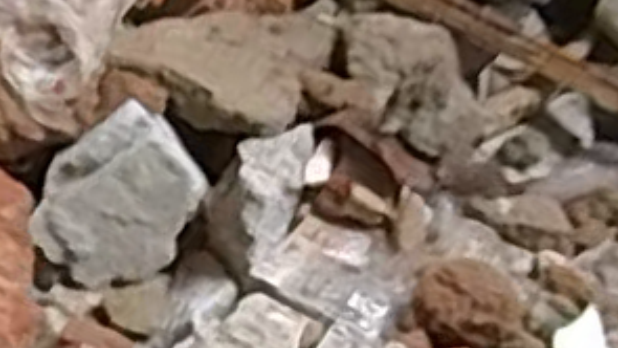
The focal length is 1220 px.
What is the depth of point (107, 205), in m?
0.47
